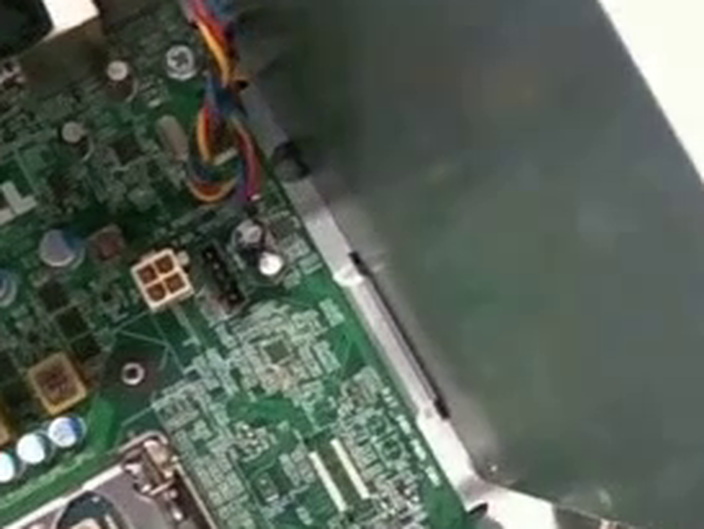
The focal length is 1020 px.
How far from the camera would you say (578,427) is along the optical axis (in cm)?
15.9

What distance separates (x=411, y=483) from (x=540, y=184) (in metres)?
0.118

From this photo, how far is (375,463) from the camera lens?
0.228m

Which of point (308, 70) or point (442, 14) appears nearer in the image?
point (442, 14)

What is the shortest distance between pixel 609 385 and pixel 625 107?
5.1cm

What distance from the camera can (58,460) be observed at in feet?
0.710

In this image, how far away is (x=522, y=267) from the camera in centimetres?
14.8

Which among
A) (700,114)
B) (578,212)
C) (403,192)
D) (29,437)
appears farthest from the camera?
(29,437)

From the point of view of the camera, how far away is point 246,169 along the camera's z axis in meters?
0.229

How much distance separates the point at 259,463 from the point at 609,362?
0.108m

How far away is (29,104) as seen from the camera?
22.6cm

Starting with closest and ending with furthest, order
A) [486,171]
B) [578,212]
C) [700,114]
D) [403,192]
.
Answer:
1. [700,114]
2. [578,212]
3. [486,171]
4. [403,192]

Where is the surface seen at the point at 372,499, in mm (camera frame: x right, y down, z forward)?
(5, 53, 227)

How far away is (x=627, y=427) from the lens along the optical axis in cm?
14.1

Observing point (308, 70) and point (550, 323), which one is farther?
point (308, 70)

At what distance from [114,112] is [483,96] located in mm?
122

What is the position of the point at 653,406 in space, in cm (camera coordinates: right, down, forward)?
(3.8, 1.8, 12.9)

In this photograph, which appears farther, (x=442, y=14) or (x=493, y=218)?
(x=493, y=218)

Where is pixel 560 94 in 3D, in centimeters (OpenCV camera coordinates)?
(2.2, -1.8, 11.0)

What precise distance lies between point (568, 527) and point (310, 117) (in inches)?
4.49

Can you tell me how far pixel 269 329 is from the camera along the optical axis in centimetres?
22.8

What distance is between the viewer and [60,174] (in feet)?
0.737

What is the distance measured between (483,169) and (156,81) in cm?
11.1
